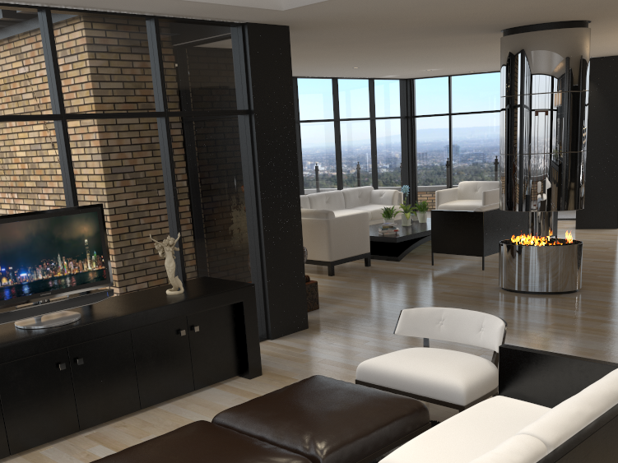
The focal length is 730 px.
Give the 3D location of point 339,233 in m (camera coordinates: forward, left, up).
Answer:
(9.61, -0.40, -0.03)

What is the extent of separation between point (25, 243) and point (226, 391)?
1.76 metres

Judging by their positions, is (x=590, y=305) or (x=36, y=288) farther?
(x=590, y=305)

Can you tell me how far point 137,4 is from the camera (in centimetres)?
523

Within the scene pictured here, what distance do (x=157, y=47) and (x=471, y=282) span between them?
467 cm

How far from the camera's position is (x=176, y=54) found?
5931 millimetres

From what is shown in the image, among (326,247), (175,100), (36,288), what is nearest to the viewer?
(36,288)

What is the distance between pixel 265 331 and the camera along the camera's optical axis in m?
6.65

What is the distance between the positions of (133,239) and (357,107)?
8428 mm

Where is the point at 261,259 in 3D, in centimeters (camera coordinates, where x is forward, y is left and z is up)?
(657, 43, -26)

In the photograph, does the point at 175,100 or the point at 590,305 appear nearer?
the point at 175,100

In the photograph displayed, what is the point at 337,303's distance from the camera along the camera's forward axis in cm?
799

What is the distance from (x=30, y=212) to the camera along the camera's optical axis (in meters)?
4.61

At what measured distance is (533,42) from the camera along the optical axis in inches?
296

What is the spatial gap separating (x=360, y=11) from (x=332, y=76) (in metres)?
6.64

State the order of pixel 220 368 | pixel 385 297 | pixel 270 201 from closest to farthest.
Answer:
pixel 220 368 < pixel 270 201 < pixel 385 297

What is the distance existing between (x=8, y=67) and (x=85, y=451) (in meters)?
2.57

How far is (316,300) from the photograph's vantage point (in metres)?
7.72

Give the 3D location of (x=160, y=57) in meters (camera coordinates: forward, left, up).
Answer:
(5.76, 1.13, 1.30)

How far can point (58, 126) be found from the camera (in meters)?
5.24

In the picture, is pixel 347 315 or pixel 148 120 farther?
pixel 347 315

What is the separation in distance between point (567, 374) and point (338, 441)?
1.11 m

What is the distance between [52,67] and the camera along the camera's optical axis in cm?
517
